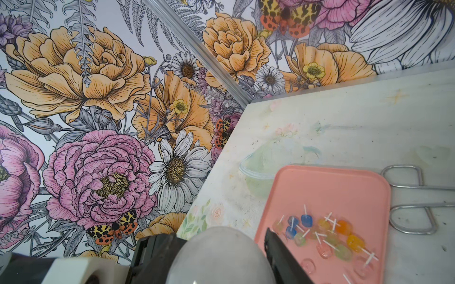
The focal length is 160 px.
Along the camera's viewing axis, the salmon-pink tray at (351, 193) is 30.4 cm out.
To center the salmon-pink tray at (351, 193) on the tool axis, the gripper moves 24.4 cm to the right and 12.0 cm down.
